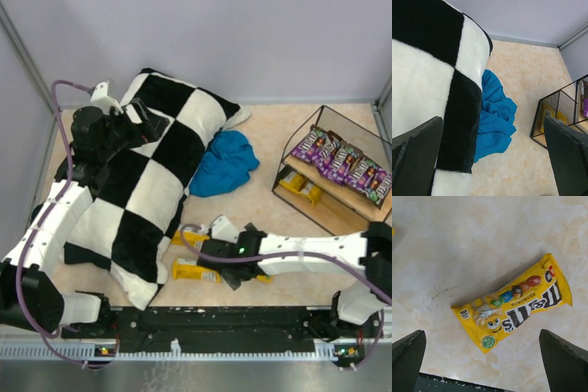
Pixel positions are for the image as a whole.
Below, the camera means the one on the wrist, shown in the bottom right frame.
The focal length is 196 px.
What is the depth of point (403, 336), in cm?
18.6
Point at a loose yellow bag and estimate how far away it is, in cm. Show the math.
Pixel: (513, 302)
Edges: (466, 331), (564, 276)
Span in pixels = √((564 - 466)² + (331 - 276)²) = 112 px
Actual span ≈ 11.5 cm
Depth = focal length × actual span / span in pixels = 196 × 11.5 / 112 = 20.1 cm
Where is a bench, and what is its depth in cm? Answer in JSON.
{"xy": [485, 236], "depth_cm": 17.6}
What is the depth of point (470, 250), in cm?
17.6
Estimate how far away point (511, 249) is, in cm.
19.1
